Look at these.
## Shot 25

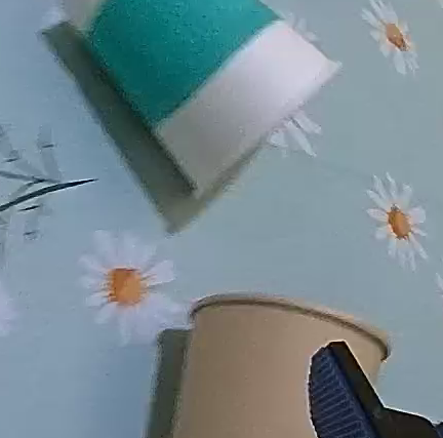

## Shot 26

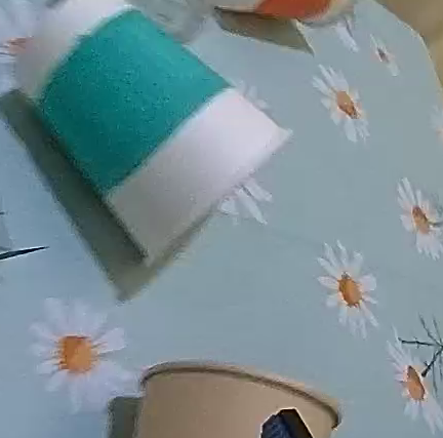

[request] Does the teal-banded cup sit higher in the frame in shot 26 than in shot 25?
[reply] No.
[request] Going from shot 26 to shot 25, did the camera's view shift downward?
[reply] Yes.
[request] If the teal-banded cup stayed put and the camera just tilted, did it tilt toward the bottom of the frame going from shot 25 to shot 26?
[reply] No.
